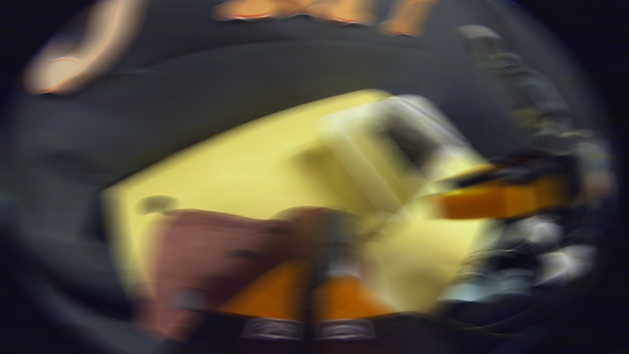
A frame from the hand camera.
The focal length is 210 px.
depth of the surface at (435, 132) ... 12.4 in
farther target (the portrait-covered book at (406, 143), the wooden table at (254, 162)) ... the wooden table
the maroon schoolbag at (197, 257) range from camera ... 10.6 in
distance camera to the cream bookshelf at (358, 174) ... 13.6 in
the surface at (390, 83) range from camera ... 33.6 in
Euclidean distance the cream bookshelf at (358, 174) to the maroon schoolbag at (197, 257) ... 12.5 in
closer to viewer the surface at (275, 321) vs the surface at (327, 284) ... the surface at (275, 321)
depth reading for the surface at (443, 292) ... 13.2 in
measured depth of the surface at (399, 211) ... 16.2 in
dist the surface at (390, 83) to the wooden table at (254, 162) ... 31.3 in
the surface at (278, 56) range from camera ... 15.8 in
